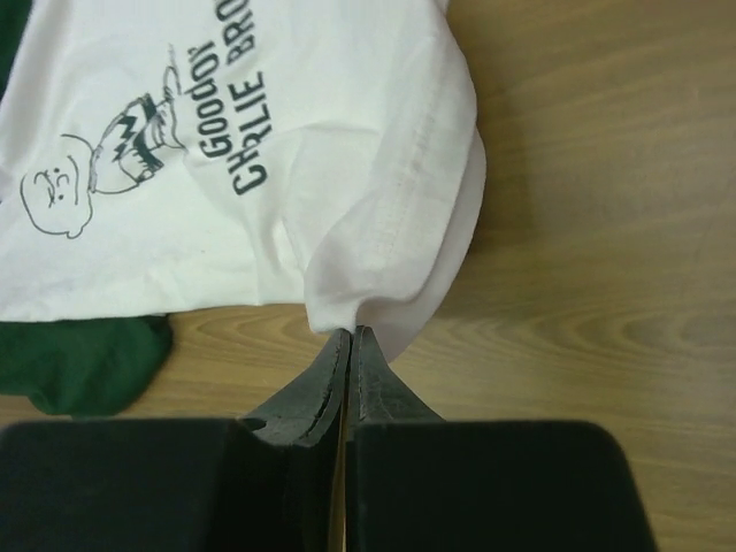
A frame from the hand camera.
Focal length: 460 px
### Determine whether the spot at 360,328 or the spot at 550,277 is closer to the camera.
the spot at 360,328

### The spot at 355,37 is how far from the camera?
0.266m

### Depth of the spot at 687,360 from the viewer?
0.207m

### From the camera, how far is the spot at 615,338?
0.222m

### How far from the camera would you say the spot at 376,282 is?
0.174m

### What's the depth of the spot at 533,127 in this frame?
0.234m

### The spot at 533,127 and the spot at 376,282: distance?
0.129m

